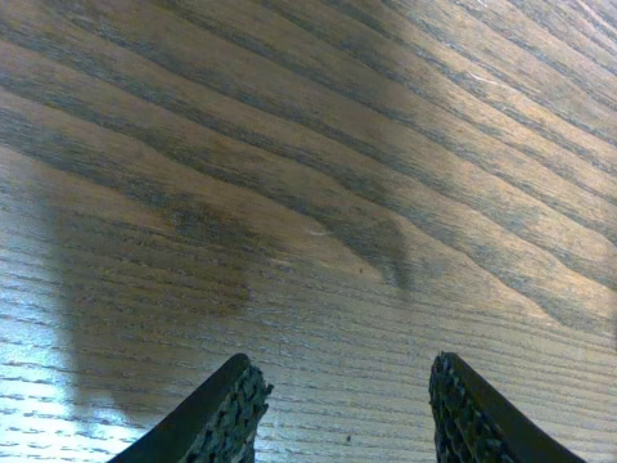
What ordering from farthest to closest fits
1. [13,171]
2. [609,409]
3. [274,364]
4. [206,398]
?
[609,409] > [274,364] > [13,171] > [206,398]

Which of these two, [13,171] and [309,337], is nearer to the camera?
[13,171]

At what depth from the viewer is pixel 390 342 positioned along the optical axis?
0.129 meters

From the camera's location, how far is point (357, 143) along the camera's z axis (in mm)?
118

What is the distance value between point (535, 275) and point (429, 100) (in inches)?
2.89

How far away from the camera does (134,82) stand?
10.1cm

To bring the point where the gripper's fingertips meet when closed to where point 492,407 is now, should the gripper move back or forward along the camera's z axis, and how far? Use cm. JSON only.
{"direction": "back", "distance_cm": 2.7}

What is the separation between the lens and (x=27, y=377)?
0.339 feet

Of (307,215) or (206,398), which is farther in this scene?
(307,215)

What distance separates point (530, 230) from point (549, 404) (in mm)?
70

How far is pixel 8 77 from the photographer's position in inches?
3.72

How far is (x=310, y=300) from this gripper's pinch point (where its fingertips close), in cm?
3.0

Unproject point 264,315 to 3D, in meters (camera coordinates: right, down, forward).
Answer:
(-0.012, 0.023, 0.117)

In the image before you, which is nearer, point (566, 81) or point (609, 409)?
point (566, 81)

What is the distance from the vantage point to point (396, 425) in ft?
0.440

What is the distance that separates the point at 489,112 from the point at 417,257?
0.052 m

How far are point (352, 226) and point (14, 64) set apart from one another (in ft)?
0.287

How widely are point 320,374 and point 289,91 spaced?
8.1 cm

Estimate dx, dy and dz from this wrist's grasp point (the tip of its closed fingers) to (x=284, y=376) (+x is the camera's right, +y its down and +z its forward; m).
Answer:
(-0.014, 0.008, 0.026)

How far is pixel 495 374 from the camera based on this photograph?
0.469 ft

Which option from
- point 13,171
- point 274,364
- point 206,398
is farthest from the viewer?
point 274,364

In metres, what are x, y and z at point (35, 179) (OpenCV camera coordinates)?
(-0.061, -0.012, 0.098)

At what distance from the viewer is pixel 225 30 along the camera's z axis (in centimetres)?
10.5

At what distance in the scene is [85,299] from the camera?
0.104 metres

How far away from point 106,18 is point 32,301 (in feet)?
0.219

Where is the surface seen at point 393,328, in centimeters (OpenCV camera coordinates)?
(2.7, 3.0, 12.9)

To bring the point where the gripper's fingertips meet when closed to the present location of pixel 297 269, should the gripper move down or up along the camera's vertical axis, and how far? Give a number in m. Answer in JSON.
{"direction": "up", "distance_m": 0.023}
